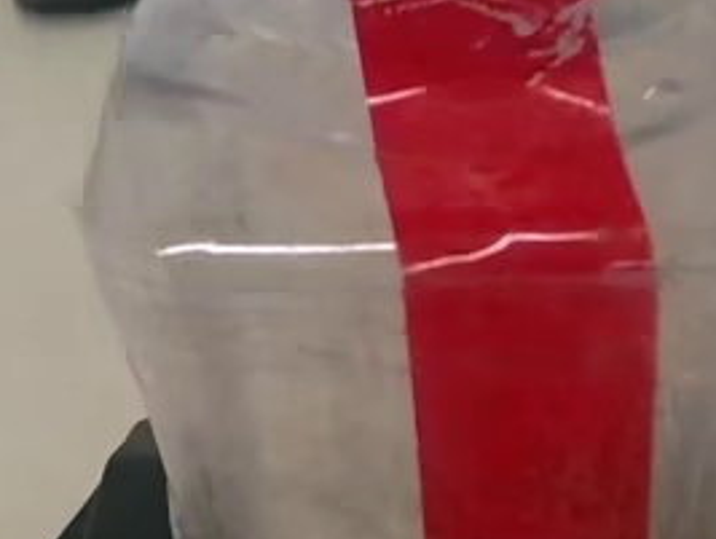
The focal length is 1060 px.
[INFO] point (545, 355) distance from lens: 2.2 inches
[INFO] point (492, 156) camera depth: 2.6 inches
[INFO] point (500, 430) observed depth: 2.3 inches
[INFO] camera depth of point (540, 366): 2.2 inches
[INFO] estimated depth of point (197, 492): 2.6 inches
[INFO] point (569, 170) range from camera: 2.6 inches
